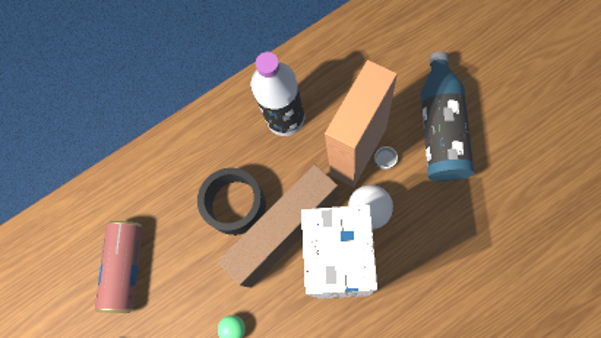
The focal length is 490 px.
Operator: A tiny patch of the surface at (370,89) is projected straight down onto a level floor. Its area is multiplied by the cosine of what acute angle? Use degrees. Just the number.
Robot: 0
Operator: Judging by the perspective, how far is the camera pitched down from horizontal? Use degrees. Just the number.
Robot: 73
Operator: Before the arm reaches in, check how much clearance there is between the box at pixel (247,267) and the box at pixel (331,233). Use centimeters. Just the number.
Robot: 2
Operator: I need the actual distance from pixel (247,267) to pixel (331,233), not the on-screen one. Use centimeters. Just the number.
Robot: 19
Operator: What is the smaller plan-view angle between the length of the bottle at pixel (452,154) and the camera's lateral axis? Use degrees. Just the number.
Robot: 89
